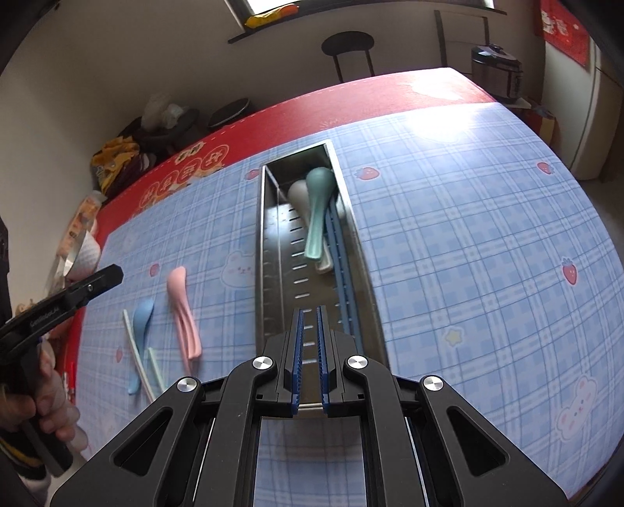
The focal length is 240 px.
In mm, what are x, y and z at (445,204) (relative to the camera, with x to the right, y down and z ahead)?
(147, -58, 222)

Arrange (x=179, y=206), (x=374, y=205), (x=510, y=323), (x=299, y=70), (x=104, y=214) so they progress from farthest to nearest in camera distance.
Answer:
1. (x=299, y=70)
2. (x=104, y=214)
3. (x=179, y=206)
4. (x=374, y=205)
5. (x=510, y=323)

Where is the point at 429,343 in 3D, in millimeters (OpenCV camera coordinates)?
(99, 69, 169)

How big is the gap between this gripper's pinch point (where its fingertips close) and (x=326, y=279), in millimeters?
103

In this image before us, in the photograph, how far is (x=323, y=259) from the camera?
223 mm

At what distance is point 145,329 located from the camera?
282 mm

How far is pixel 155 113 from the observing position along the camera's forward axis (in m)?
0.807

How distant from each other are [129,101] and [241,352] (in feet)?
4.926

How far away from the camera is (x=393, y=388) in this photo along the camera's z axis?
63 mm

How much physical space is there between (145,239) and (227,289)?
271 mm

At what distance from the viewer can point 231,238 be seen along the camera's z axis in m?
0.301

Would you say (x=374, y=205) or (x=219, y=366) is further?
(x=374, y=205)

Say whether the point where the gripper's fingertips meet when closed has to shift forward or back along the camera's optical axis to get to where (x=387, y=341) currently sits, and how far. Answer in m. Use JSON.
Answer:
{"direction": "forward", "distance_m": 0.054}

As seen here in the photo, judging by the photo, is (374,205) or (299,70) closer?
(374,205)

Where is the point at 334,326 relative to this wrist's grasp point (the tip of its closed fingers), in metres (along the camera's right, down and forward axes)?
(0.022, 0.022, 0.075)

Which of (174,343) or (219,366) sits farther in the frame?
(174,343)

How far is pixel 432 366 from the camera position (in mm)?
159

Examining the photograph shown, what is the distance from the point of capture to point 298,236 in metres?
0.265

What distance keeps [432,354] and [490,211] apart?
0.162m

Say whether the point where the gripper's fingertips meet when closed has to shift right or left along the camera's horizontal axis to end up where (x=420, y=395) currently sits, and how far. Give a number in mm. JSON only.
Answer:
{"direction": "right", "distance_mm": 34}

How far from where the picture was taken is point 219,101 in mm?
1007

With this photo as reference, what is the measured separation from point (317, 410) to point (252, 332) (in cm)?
11.1

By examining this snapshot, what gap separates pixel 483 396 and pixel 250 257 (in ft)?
0.906

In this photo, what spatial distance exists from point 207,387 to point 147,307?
294mm

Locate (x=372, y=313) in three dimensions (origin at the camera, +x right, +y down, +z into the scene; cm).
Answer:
(4.4, 3.8, 16.0)

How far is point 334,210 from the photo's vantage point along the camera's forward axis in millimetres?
257

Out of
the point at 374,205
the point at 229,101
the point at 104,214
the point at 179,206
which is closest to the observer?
the point at 374,205
